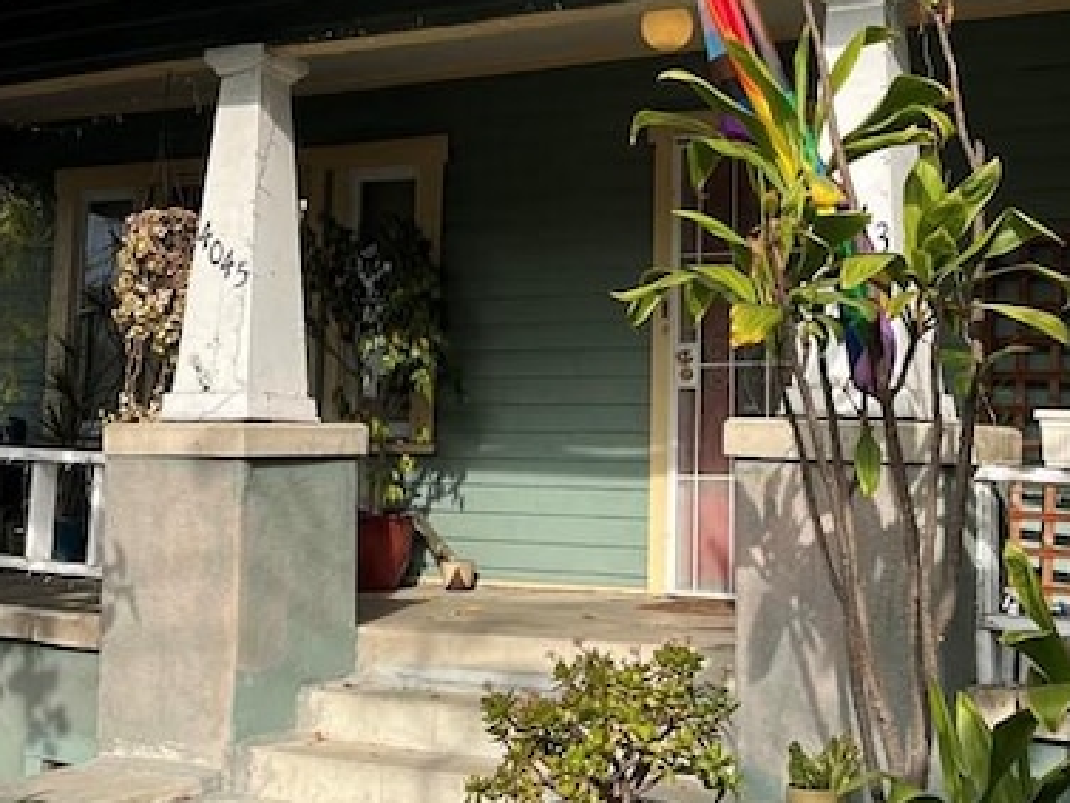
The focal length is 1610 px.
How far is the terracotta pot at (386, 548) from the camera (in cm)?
774.6
